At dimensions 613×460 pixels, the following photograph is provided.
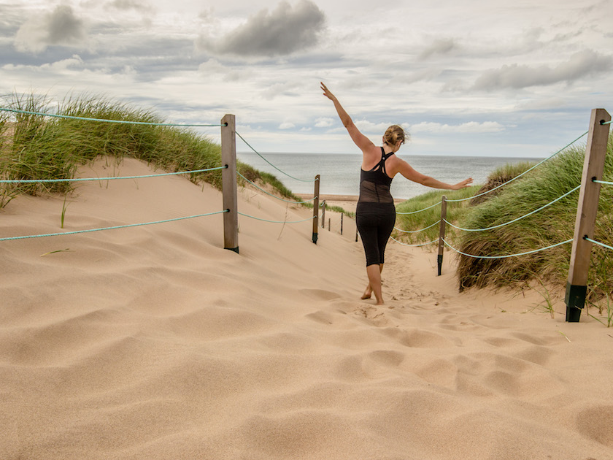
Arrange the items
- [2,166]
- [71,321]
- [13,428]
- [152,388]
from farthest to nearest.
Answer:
[2,166], [71,321], [152,388], [13,428]

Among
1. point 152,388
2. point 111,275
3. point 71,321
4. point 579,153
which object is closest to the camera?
point 152,388

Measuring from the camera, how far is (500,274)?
209 inches

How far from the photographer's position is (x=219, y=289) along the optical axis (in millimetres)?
3654

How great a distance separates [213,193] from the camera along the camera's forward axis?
7477 mm

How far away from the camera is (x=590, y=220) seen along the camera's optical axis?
3586mm

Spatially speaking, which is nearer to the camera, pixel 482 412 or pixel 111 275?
pixel 482 412

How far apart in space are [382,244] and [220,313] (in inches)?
88.1

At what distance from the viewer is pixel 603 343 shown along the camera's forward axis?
2.90m

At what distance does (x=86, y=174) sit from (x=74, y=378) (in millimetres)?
4068

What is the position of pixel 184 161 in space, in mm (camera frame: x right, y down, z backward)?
(-1936, -1096, -7590)

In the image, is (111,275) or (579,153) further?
(579,153)

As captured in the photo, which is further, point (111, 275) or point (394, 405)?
point (111, 275)

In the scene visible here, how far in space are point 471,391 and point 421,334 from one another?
91 cm

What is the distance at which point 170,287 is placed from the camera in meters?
3.43

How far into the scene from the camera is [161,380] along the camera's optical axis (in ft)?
7.17

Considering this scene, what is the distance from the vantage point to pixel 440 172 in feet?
229

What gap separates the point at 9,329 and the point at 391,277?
247 inches

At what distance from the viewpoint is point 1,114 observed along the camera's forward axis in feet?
18.0

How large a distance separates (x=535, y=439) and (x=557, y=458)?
0.11m

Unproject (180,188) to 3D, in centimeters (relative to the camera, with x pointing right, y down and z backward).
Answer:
(-178, -60, -673)

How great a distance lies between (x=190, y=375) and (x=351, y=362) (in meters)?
0.83

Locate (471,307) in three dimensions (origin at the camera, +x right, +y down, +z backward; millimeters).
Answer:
(1826, 858, -5021)
